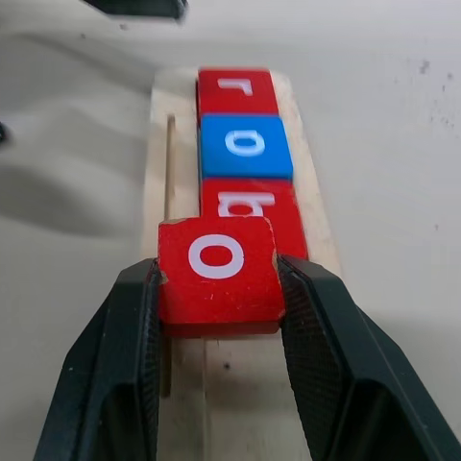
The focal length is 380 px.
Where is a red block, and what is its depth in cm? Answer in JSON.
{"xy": [220, 290], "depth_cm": 8.9}
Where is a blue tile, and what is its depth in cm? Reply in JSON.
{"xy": [241, 146], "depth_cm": 13.4}
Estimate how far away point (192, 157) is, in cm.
14.1
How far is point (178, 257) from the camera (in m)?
0.095
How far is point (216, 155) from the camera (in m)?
0.132
